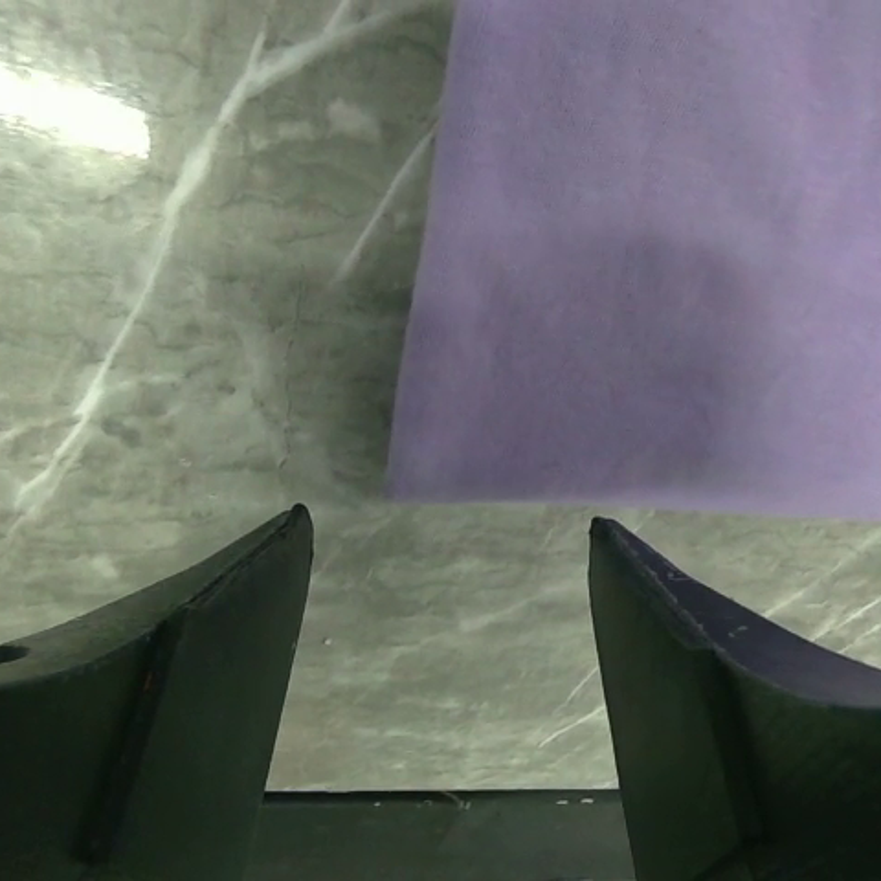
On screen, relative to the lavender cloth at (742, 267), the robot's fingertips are lower.
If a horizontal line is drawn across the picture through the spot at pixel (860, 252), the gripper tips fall below it.
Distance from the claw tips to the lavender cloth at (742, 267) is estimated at 8.3 centimetres.
